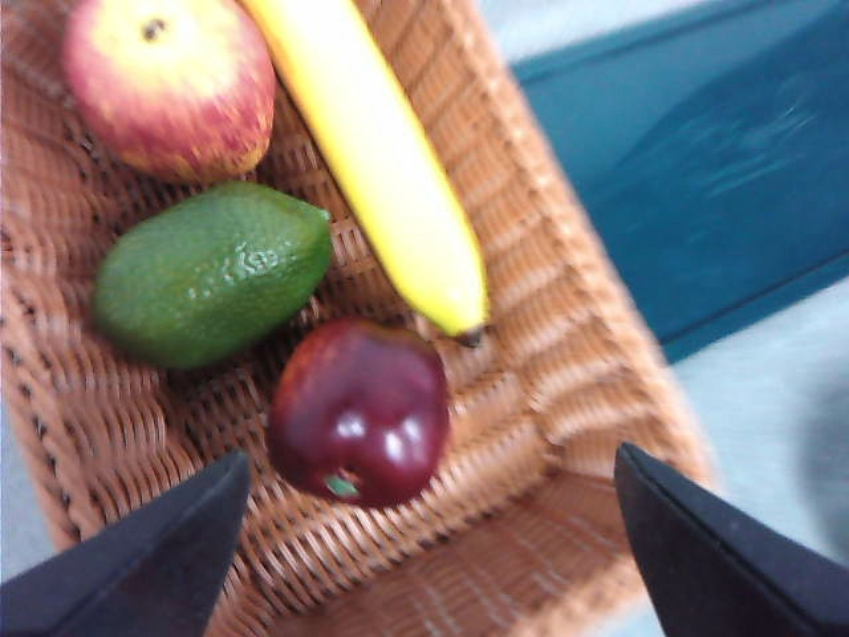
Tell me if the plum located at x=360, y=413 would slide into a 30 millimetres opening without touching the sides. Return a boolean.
false

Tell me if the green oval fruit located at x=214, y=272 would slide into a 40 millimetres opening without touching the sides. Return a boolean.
false

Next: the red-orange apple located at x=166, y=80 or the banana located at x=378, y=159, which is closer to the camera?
The red-orange apple, I think.

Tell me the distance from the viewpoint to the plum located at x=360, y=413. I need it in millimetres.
That's 190 millimetres.

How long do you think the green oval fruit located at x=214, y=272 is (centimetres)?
Around 8.7 centimetres long.

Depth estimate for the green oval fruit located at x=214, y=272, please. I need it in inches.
Depth: 7.8 inches.

